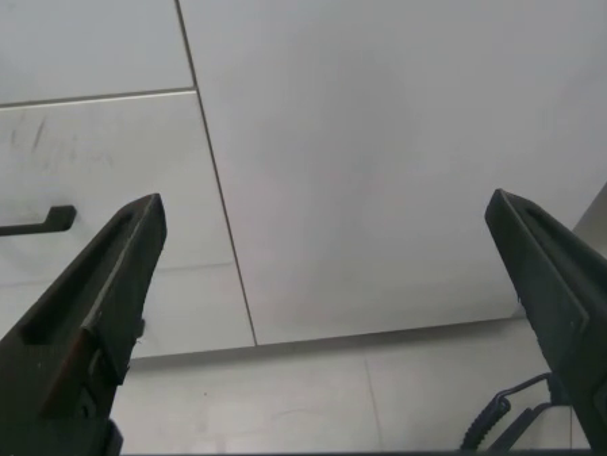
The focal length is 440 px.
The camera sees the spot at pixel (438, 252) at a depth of 21 in.
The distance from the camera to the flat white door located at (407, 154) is 16 in.
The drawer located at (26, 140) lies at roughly 13 in from the camera.
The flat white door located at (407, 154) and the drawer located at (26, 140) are 12 in apart.
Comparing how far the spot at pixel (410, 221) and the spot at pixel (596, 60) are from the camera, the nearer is the spot at pixel (596, 60).
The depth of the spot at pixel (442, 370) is 30 in.
